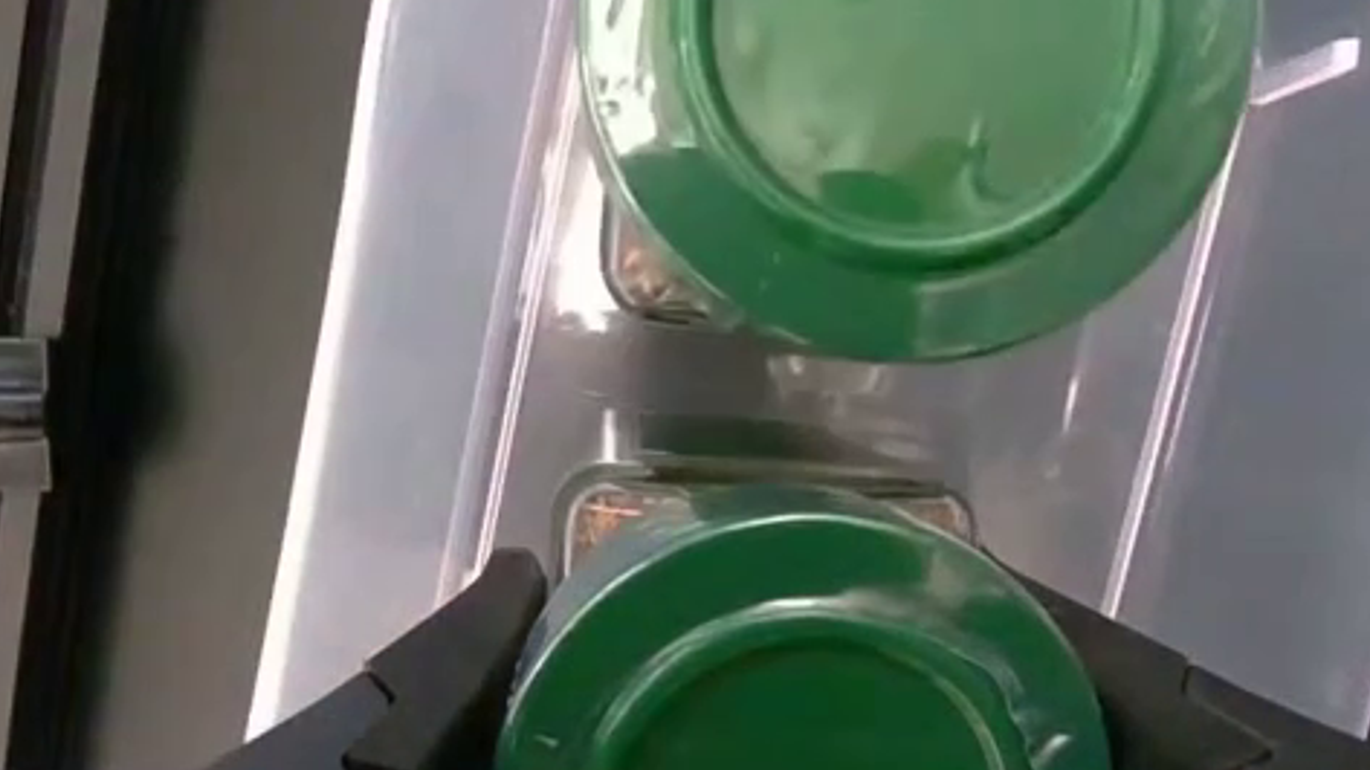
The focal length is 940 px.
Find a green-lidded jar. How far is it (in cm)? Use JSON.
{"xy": [803, 748], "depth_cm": 6.4}
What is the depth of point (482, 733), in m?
0.069
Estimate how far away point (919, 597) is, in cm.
6.4
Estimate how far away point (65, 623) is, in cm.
17.4
